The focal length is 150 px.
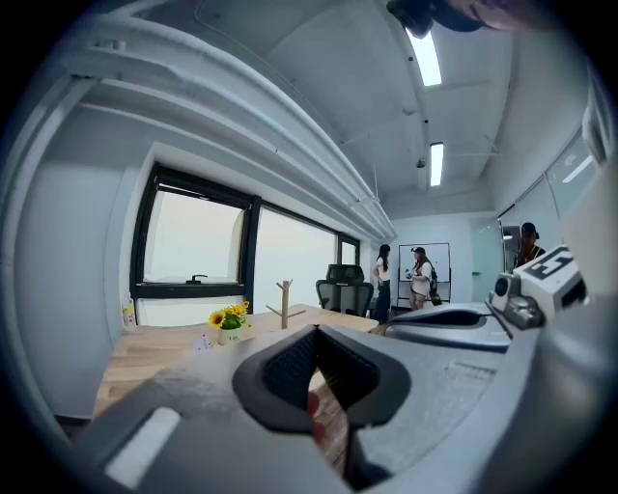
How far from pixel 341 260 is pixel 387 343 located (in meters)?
2.539

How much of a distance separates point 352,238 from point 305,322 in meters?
2.376

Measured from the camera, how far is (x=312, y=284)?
202.2 centimetres

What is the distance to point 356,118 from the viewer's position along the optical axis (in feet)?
5.050

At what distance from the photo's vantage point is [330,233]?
2447mm

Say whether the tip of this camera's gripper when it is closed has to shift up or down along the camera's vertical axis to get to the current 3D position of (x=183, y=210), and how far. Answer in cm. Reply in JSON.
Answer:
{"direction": "up", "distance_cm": 37.1}

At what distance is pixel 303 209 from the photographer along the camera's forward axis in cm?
165.7

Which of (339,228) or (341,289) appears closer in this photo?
(341,289)

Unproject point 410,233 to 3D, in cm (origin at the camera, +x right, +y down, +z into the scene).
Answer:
(245.2, -43.4, 327.2)

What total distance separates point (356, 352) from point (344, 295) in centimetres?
123.5

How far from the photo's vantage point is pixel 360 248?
10.695 ft

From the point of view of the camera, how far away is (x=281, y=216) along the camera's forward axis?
166.0cm

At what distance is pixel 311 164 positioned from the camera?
1130 millimetres

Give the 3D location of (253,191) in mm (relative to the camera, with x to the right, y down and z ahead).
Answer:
(-558, -552, 1233)

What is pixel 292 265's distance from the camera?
1.749 meters

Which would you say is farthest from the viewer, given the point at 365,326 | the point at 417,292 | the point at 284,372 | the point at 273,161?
the point at 417,292

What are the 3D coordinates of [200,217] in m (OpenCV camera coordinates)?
(-0.931, -0.276, 1.002)

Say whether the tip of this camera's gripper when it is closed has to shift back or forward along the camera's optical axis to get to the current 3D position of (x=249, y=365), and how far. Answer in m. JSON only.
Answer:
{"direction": "back", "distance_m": 0.056}

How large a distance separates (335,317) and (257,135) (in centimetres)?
142.6

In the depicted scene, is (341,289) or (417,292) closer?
(341,289)

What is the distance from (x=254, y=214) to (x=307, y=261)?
96.0cm

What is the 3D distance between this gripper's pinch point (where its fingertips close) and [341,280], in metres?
1.157

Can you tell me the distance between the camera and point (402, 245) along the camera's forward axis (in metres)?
3.276

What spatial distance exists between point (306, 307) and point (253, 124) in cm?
148.5

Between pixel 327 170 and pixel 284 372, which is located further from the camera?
pixel 327 170

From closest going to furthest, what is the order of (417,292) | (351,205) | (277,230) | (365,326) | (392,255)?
(365,326) < (277,230) < (351,205) < (417,292) < (392,255)

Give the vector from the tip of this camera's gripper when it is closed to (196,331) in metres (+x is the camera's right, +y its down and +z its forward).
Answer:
(-0.641, 0.382, 0.489)
